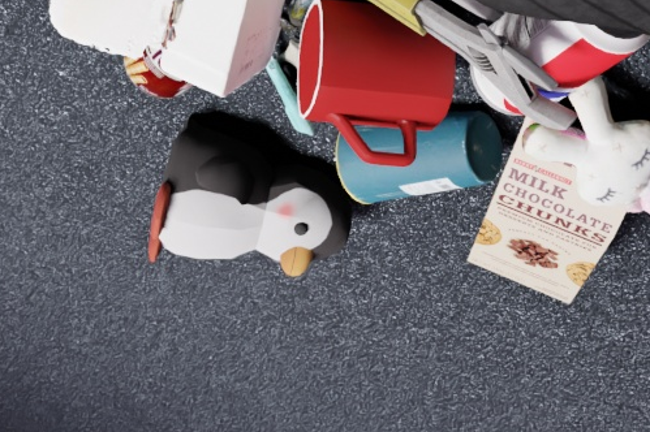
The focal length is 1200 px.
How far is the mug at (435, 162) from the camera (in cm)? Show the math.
Edge pixels: (335, 170), (503, 146)
Real size ≈ 13.9 cm
Size in the image = √((503 - 335)² + (170 - 146)²) = 170 px
Depth = focal length × real size / size in the image = 1200 × 13.9 / 170 = 98.1 cm
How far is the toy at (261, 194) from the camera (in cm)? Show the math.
Edge pixels: (153, 211), (351, 211)
Real size ≈ 19.0 cm
Size in the image = 351 - 153 = 198 px
Depth = focal length × real size / size in the image = 1200 × 19.0 / 198 = 115.2 cm
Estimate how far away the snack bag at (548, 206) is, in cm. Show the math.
Edge pixels: (533, 126), (474, 265)
Real size ≈ 12.0 cm
Size in the image = √((533 - 474)² + (265 - 126)²) = 151 px
Depth = focal length × real size / size in the image = 1200 × 12.0 / 151 = 95.4 cm
